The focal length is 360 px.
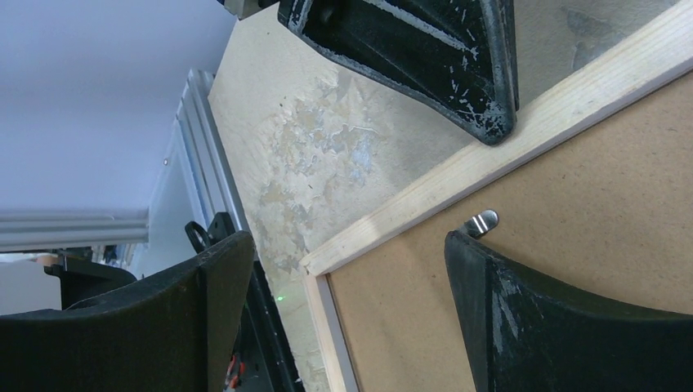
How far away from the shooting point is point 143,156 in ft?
1.65

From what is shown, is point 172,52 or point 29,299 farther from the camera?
point 172,52

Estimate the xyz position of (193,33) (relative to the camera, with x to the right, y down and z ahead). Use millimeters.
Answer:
(-179, -189, 393)

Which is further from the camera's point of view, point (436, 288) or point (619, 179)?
point (436, 288)

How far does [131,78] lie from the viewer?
408mm

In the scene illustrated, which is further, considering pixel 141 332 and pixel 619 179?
pixel 619 179

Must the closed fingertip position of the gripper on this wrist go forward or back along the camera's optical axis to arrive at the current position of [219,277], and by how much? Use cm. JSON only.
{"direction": "back", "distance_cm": 4.0}

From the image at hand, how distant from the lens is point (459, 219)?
15.4 centimetres

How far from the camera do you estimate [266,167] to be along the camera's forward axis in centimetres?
30.0

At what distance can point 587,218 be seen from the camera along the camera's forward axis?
118 millimetres

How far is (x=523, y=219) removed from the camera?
134 millimetres

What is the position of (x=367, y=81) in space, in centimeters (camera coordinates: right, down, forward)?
(0.8, -7.1, 21.0)

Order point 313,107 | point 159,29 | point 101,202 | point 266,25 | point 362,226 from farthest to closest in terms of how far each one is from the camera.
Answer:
point 101,202
point 159,29
point 266,25
point 313,107
point 362,226

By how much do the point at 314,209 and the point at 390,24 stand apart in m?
0.15

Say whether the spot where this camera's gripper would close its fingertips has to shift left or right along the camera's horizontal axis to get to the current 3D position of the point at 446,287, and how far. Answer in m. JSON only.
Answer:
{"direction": "right", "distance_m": 0.043}

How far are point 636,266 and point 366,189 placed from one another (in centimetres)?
13.2

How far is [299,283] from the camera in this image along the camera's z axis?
0.26 meters

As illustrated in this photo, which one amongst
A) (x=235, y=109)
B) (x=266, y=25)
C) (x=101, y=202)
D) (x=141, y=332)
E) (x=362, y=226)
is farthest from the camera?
(x=101, y=202)

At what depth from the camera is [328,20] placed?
118 millimetres

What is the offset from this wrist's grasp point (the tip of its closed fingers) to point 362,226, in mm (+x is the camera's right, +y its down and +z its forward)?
(7, -2, 43)

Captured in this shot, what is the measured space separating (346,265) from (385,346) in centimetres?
4.9

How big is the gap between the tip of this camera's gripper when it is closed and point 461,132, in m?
0.07

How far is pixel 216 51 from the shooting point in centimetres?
42.1

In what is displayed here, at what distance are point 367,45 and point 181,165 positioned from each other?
15.87 inches

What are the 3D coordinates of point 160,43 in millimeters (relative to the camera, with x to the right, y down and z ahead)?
(-214, -176, 390)

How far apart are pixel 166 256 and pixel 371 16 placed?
50.0 cm

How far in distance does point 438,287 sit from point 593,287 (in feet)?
0.20
